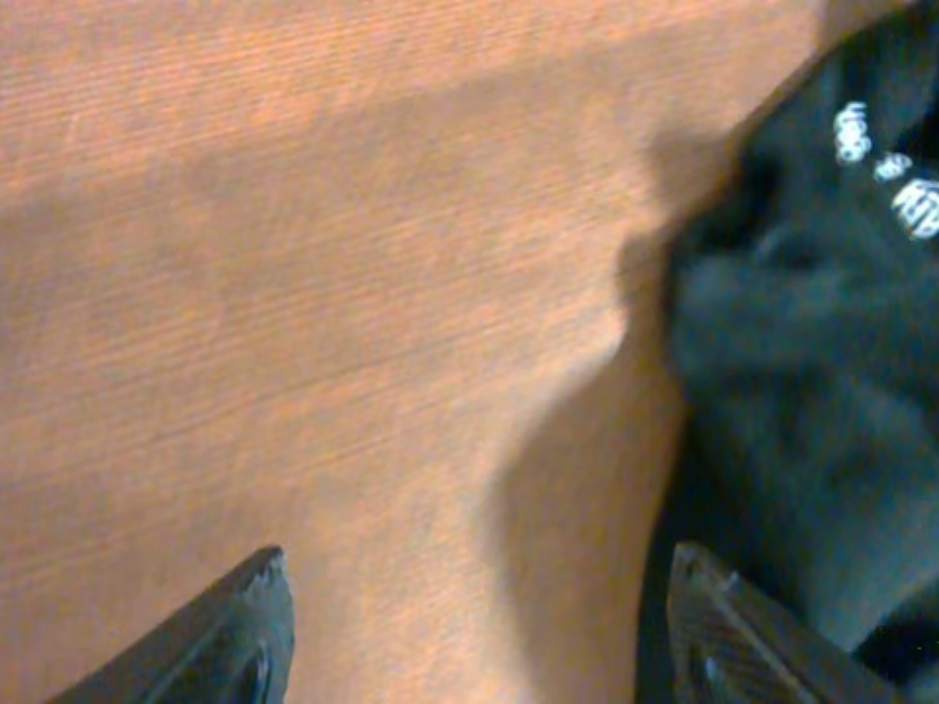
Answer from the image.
<question>If the gripper moves 10 inches in the direction it points, is it still short of the black fabric at pixel (x=889, y=292), or not? (yes/no)</question>
<answer>no</answer>
<question>Which way must you shift to be aligned with the black fabric at pixel (x=889, y=292): left or right?</question>
<answer>right</answer>
<question>How far across, left or right, is the tiny white logo at pixel (x=855, y=145) from the jaws (inches)? No need to be exact. Say it as you would aloud.</question>
<answer>right six inches</answer>
